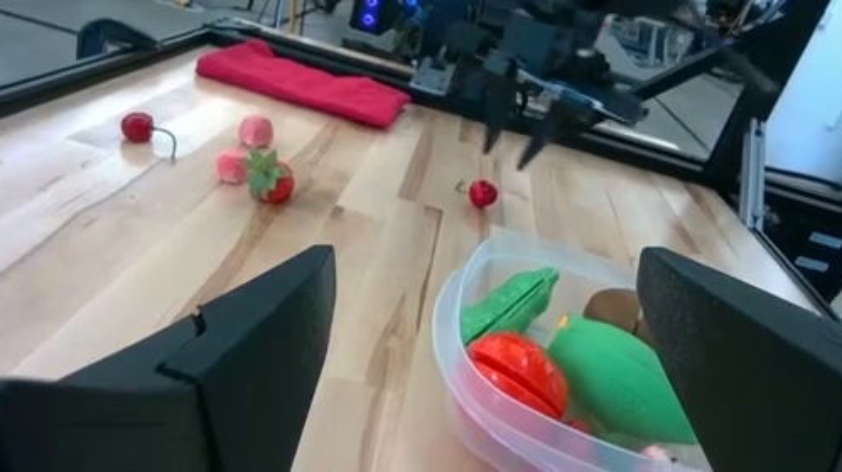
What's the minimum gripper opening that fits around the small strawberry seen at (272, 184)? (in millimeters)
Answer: 36 mm.
